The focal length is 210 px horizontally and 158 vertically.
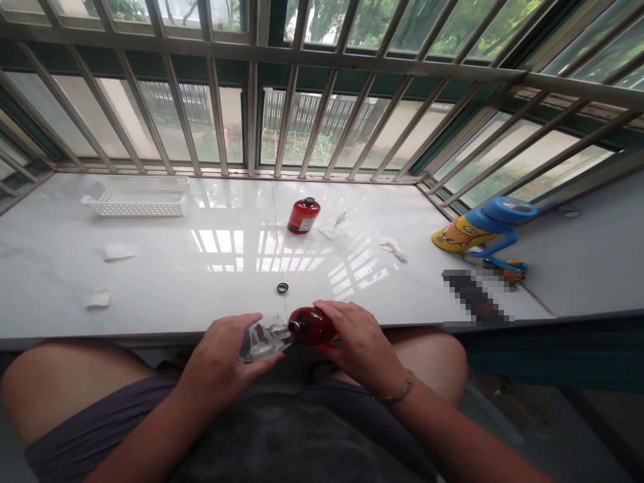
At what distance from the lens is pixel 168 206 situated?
49.1 centimetres

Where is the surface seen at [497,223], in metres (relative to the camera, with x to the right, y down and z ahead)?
(0.402, -0.059, 0.613)

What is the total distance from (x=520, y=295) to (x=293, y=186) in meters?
0.780

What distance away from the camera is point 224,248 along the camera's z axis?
1.265 meters

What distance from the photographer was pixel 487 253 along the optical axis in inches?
26.56

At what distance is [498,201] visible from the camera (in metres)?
0.602

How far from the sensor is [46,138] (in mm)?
465

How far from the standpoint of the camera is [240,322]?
0.919ft

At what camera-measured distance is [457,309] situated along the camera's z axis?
2.125 feet

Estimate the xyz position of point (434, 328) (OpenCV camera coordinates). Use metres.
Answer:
(0.273, 0.292, 0.621)

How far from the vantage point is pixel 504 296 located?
0.702 metres

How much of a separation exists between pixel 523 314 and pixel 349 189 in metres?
0.689

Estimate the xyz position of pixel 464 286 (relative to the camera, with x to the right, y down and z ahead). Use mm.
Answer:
(361, 155, 662)

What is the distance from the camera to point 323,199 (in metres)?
0.879
